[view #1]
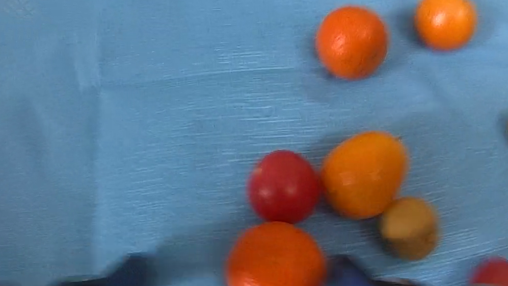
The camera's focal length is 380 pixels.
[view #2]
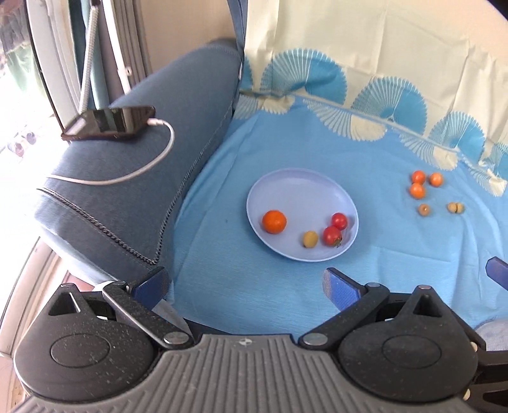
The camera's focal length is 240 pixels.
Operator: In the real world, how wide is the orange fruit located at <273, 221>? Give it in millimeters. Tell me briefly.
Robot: 37mm
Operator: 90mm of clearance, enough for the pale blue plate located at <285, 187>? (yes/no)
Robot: no
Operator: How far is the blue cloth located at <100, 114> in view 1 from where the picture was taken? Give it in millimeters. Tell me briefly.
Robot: Roughly 179mm from the viewpoint.
